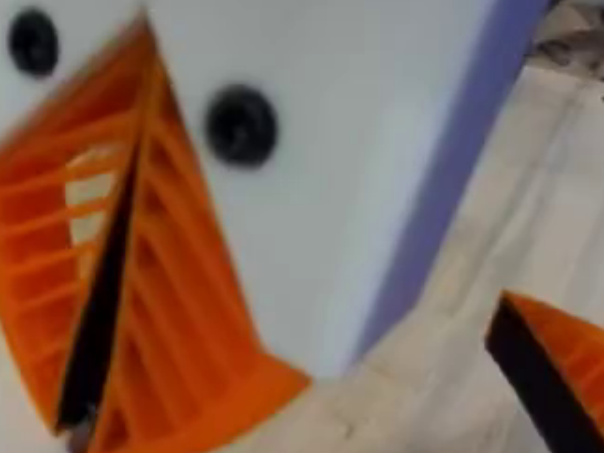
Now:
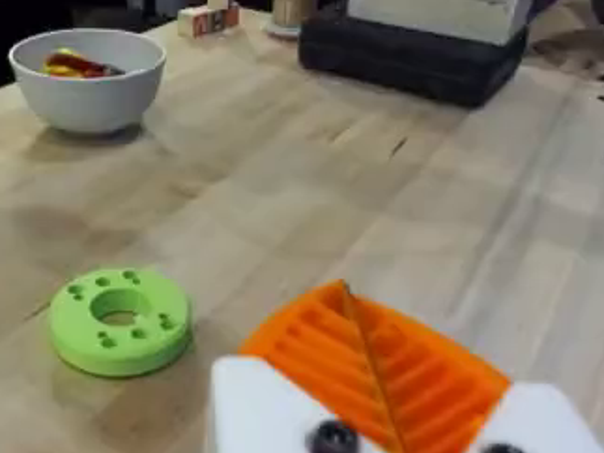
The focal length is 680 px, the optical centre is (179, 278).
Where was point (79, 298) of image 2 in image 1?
hidden
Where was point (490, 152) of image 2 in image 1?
[494, 152]
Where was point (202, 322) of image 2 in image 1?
hidden
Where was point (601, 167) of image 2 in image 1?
out of view
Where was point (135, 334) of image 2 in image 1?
hidden
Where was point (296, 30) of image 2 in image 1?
hidden
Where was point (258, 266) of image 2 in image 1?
hidden
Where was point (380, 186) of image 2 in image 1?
hidden
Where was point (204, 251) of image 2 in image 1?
hidden
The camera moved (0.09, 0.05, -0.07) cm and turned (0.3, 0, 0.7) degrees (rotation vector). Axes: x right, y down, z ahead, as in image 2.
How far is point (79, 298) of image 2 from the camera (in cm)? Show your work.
Same point in image 1: hidden, so can't triangulate
Estimated depth ≈ 44.0 cm
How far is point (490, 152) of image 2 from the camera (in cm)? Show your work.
Same point in image 1: (494, 152)
Lens distortion: small
Without the rotation = (494, 152) rotated by (-0.3, 0, -0.7) degrees = (492, 152)
Parallax in x = 492 − 490 = 2 px, too small to triangulate
Estimated depth ≈ 67.4 cm
